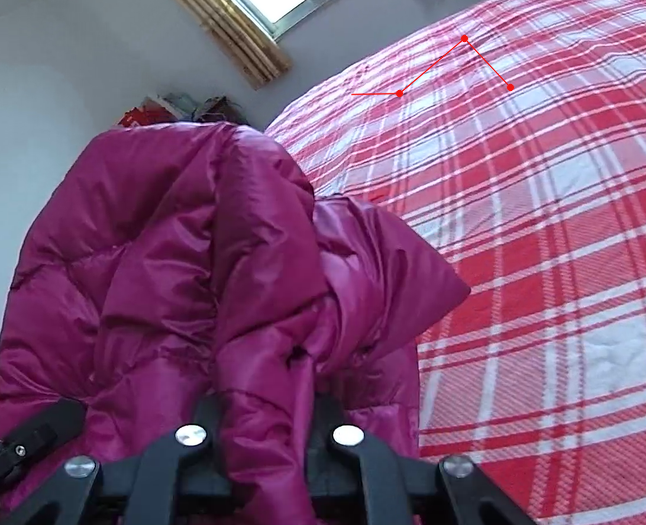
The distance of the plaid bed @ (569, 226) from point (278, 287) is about 219 mm.
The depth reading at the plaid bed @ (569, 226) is 210 mm.
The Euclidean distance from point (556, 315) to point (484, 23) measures 836 mm.
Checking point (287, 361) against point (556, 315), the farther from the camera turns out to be point (556, 315).
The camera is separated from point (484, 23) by 683 mm.
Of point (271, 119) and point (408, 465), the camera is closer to point (408, 465).
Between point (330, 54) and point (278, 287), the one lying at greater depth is point (330, 54).
